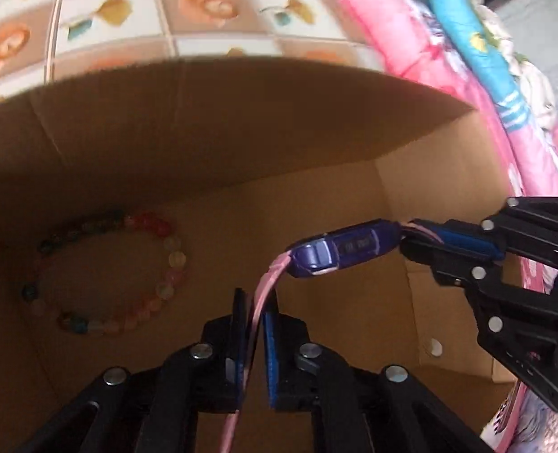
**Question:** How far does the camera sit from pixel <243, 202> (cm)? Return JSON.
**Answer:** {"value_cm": 18.0}

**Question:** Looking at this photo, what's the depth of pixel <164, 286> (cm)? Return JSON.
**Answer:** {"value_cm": 14.8}

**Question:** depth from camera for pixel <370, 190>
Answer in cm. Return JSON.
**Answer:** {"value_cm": 23.3}

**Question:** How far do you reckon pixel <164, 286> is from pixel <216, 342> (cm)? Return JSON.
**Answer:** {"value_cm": 8.1}

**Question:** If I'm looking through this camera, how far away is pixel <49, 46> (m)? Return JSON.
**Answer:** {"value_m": 0.128}

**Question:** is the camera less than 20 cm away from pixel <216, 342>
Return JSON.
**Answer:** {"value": true}

